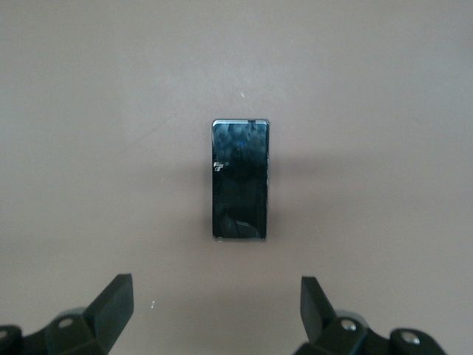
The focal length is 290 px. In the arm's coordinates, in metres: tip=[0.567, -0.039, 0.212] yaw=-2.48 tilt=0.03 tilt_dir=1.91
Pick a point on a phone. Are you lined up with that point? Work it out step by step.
Phone: pixel (240, 140)
Where the gripper would land: (229, 203)
Error right in the picture ≈ 0.014 m
Error up in the picture ≈ 0.079 m
Picture right, in the arm's axes = (cos(yaw), sin(yaw)) = (cos(-2.48), sin(-2.48)) = (-0.789, -0.614)
Picture up, in the arm's axes = (-sin(yaw), cos(yaw)) = (0.614, -0.789)
Move = error right * picture right + error up * picture up = 0.014 * (-0.789, -0.614) + 0.079 * (0.614, -0.789) = (0.037, -0.071) m
Goal = tip + move = (0.567, -0.039) + (0.037, -0.071) = (0.604, -0.110) m
Distance to move = sqrt(0.037^2 + (-0.071)^2) = 0.080 m
Lined up (within 0.02 m)? 0.080 >= 0.02, so no
